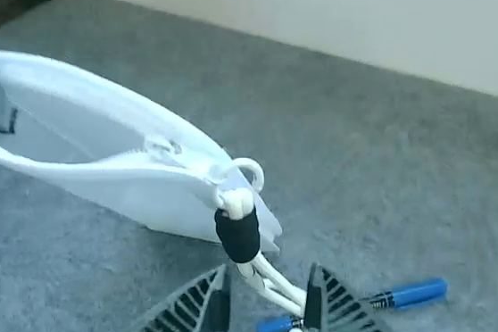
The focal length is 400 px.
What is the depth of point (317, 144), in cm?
40.5
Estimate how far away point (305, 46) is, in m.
0.507
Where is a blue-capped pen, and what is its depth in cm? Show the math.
Pixel: (422, 294)
Opposite edges: (403, 285), (408, 307)
Size in pixels = √((408 − 403)² + (307 − 285)²) = 23 px
True size ≈ 1.6 cm
Distance from the camera = focal length × true size ÷ size in pixels = 400 × 1.6 ÷ 23 = 27.8 cm
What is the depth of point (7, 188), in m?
0.398
